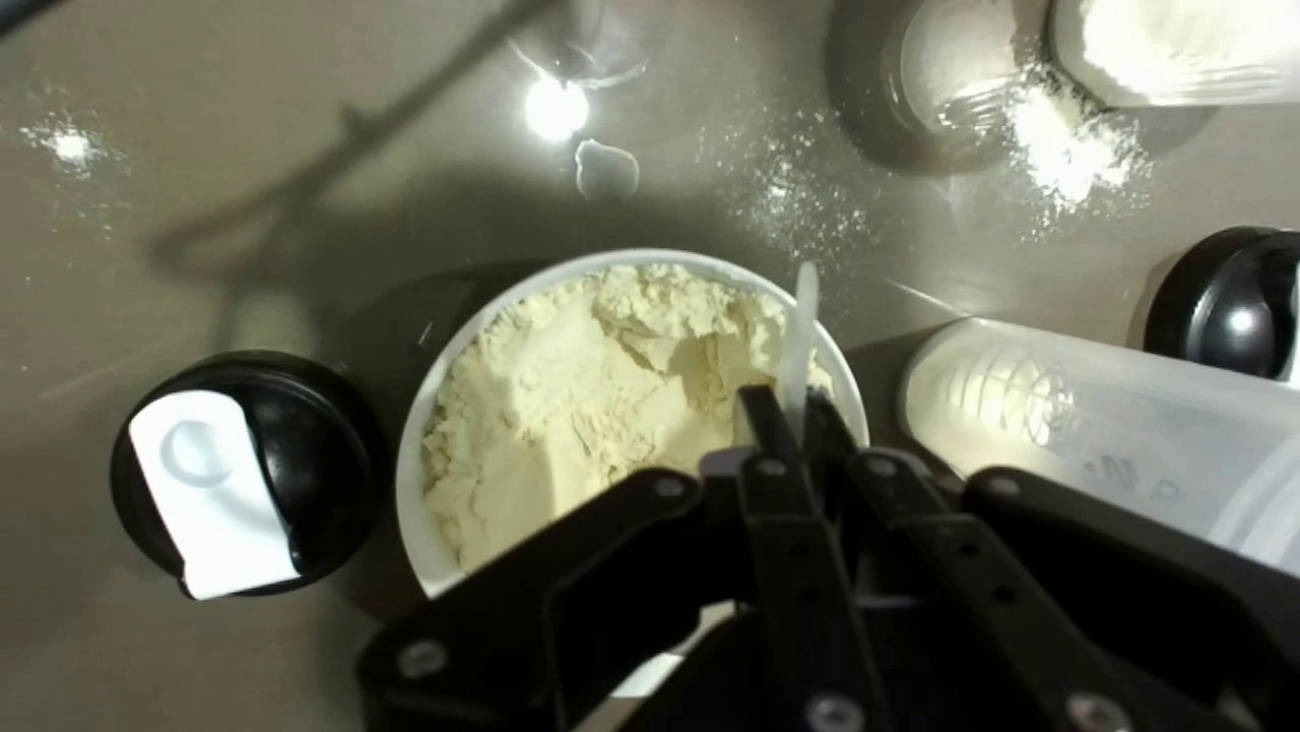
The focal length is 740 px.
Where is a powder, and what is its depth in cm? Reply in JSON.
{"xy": [589, 389], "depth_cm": 28.4}
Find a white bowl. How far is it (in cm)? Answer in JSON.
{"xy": [431, 557], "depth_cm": 24.8}
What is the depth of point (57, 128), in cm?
25.6
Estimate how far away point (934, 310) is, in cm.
33.4
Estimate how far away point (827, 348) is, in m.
0.256
